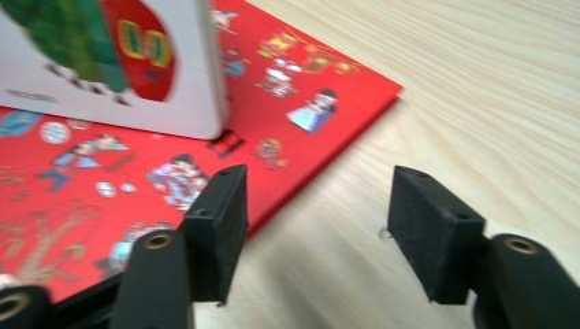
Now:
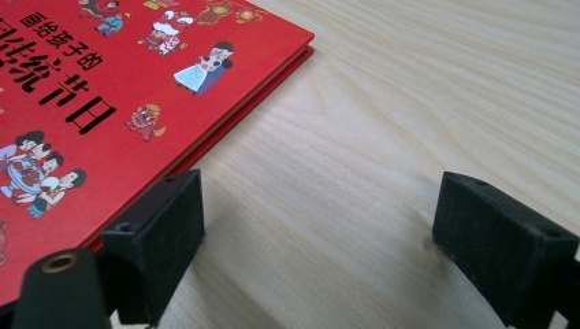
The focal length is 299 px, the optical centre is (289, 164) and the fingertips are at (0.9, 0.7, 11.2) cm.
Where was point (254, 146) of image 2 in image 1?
[354, 181]
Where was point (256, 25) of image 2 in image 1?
[353, 76]
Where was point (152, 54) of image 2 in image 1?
[269, 96]
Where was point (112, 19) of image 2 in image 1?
[235, 65]
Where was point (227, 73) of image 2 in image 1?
[331, 116]
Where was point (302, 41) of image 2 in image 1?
[392, 92]
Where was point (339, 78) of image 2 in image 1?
[423, 126]
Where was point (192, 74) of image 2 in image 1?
[302, 115]
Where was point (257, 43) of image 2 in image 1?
[355, 92]
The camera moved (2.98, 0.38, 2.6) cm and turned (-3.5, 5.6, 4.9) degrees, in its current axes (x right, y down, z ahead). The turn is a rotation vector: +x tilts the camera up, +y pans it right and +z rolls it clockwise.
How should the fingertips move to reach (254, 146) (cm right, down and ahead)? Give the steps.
Same point in image 1: (354, 181)
Lens distortion: small
With the camera's turn undone = (354, 181) rotated by (3.5, -5.6, -4.9) degrees = (324, 158)
Parallax in x = 324 − 254 = 70 px
Pixels from centre = 324 − 289 = 35 px
Depth = (focal length × move right − pixels from centre × move ahead) / parallax = (299 × 2.98 − 35 × 2.6) / 70 = (891.02 − 91) / 70 = 800.02 / 70 = 11.4 cm
Right of the camera = (x − centre x) × depth / focal length = (254 − 289) × 11.4 / 299 = -1.3 cm
Down from the camera = (y − centre y) × depth / focal length = (146 − 164) × 11.4 / 299 = -0.7 cm
Offset = (right, down, depth) − fingertips = (-1.3, -0.7, 11.4) − (0.9, 0.7, 11.2) = (-2.2, -1.4, 0.2) cm
Between the fingers? maybe
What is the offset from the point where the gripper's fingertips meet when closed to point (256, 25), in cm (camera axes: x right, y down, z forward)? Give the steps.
Same point in image 1: (353, 76)
Lens distortion: small
With the camera's turn undone = (353, 76) rotated by (3.5, -5.6, -4.9) degrees = (315, 53)
Parallax in x = 315 − 256 = 59 px
Pixels from centre = 315 − 289 = 26 px
Depth = (focal length × move right − pixels from centre × move ahead) / parallax = (299 × 2.98 − 26 × 2.6) / 59 = (891.02 − 67.6) / 59 = 823.42 / 59 = 14.0 cm
Right of the camera = (x − centre x) × depth / focal length = (256 − 289) × 14.0 / 299 = -1.5 cm
Down from the camera = (y − centre y) × depth / focal length = (25 − 164) × 14.0 / 299 = -6.5 cm
Offset = (right, down, depth) − fingertips = (-1.5, -6.5, 14.0) − (0.9, 0.7, 11.2) = (-2.4, -7.2, 2.8) cm
Between the fingers? no
